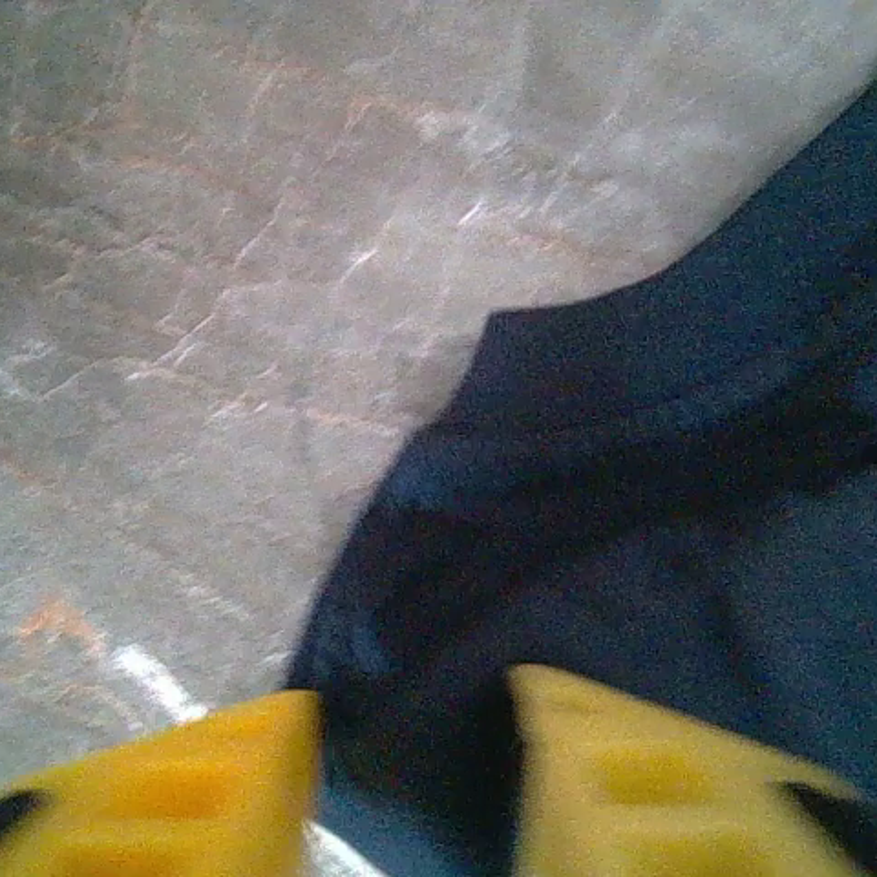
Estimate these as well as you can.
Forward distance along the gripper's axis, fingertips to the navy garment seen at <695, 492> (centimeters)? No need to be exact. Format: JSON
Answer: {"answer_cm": 4}
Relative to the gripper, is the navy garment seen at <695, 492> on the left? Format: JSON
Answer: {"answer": false}
